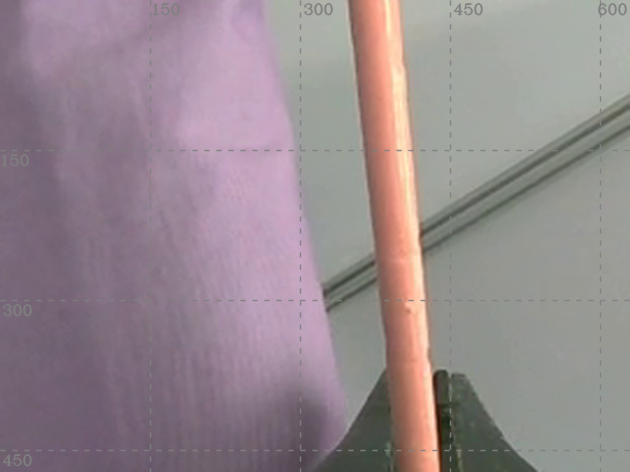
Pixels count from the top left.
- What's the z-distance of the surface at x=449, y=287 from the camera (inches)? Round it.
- Seen from the camera, the surface at x=449, y=287 lies at a depth of 44 inches.
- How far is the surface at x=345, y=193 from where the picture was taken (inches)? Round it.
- Relative to the camera, the surface at x=345, y=193 sits at a depth of 42 inches.
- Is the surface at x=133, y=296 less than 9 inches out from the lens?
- yep
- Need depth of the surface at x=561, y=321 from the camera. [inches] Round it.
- In camera coordinates, the surface at x=561, y=321 has a depth of 39 inches.
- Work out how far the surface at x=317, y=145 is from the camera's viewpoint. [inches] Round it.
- Measured from the camera, the surface at x=317, y=145 is 39 inches away.
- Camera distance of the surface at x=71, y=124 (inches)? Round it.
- The surface at x=71, y=124 appears at a camera distance of 7 inches.
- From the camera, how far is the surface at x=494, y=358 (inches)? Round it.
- The scene depth at the surface at x=494, y=358 is 40 inches.
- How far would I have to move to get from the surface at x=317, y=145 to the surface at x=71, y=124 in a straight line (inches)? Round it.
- The estimated distance from the surface at x=71, y=124 to the surface at x=317, y=145 is 33 inches.
